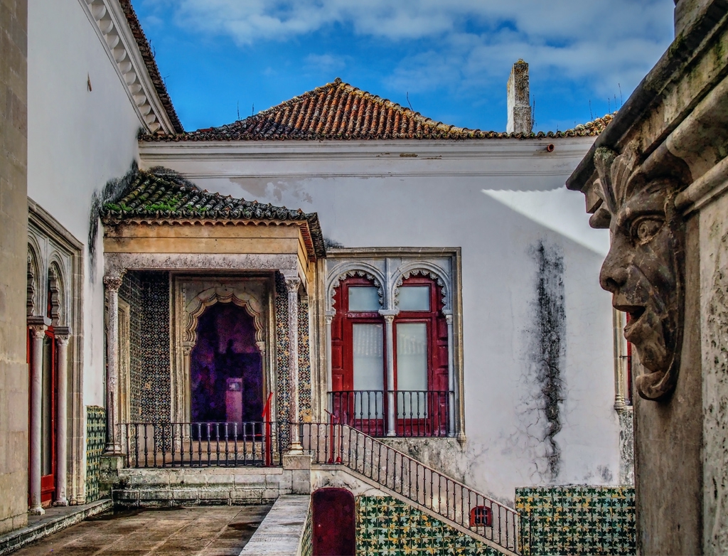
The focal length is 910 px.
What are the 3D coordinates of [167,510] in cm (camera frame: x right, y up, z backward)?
(-240, -284, -1109)

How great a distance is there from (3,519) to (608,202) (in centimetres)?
572

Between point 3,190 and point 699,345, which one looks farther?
point 3,190

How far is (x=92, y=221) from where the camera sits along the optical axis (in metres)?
11.5

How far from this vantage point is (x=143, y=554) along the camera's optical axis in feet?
24.7

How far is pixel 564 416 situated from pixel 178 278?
6.56 m

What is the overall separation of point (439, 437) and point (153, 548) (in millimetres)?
7153

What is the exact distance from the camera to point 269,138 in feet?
48.3

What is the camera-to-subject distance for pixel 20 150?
794cm

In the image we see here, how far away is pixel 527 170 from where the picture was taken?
14961 millimetres

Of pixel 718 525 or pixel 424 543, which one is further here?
pixel 424 543

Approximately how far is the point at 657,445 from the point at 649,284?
0.69 metres

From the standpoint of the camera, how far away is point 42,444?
33.0 ft

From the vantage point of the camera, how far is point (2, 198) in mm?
7371

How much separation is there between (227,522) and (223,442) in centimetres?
470

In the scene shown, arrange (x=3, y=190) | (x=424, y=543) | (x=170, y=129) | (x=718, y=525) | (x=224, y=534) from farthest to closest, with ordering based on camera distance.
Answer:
(x=170, y=129)
(x=424, y=543)
(x=224, y=534)
(x=3, y=190)
(x=718, y=525)

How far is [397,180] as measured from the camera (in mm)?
14867

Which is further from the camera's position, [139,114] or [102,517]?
[139,114]

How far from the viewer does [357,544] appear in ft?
44.2

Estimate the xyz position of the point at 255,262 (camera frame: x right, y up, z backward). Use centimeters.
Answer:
(-148, 22, -1234)

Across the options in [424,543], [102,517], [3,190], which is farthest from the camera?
[424,543]

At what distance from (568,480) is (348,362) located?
157 inches

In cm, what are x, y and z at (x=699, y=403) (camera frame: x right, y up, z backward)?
(119, -44, -321)
